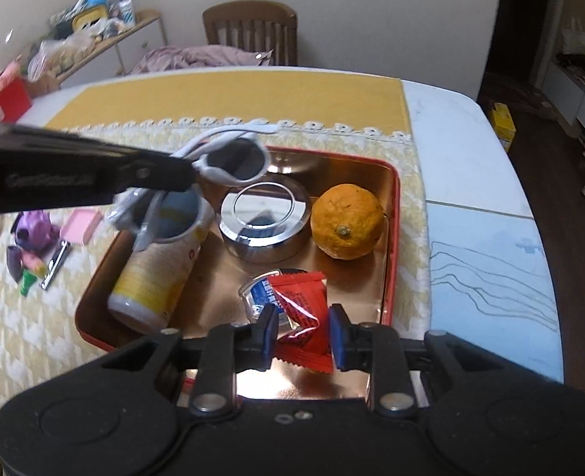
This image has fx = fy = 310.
- What depth does the camera see the red snack packet at pixel (305, 316) at? Reply in plain English.
- Along the camera's viewing axis, the red snack packet at pixel (305, 316) is 13.2 cm out.
- Given pixel (77, 241) and pixel (281, 241), return the one closer to the camera. Reply in plain English.
- The nearer to the camera, of pixel (77, 241) and pixel (281, 241), is pixel (281, 241).
- What distance is pixel (82, 127) from the camera at? Reply in plain English.
- The distance from the camera to pixel (82, 127) is 44.3 cm.
- Give the 3D distance separating the red snack packet at pixel (305, 316) and pixel (511, 281). Reply in plain English.
- The segment joining the red snack packet at pixel (305, 316) and pixel (511, 281) has a length of 20.7 cm.
- Say which is more distant from the camera: pixel (224, 37) or pixel (511, 281). Reply in plain English.
- Ranking pixel (224, 37) and pixel (511, 281) by depth, the farther comes out as pixel (224, 37).
